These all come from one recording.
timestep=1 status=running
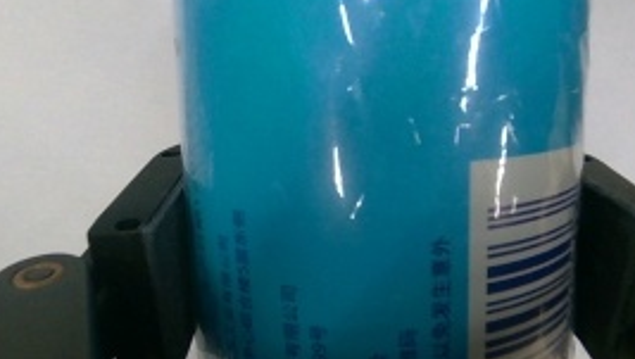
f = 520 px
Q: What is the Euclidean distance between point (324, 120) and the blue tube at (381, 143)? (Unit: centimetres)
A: about 0.8 cm
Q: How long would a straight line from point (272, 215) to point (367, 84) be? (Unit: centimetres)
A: about 2.1 cm
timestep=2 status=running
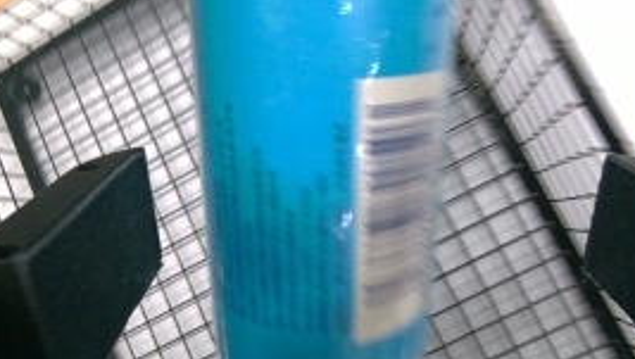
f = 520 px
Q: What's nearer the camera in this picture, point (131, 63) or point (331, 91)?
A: point (331, 91)
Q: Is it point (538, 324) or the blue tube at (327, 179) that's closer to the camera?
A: the blue tube at (327, 179)
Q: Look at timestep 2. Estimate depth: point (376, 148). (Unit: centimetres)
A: about 10.5 cm
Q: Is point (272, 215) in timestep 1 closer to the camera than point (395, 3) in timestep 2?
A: yes
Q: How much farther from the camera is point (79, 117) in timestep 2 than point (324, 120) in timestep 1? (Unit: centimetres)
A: 19.0 cm
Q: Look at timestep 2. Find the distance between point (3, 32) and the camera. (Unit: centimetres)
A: about 26.2 cm
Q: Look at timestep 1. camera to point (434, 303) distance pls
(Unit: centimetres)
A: about 6.6 cm
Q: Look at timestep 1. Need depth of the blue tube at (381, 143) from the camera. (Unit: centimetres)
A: about 6.3 cm
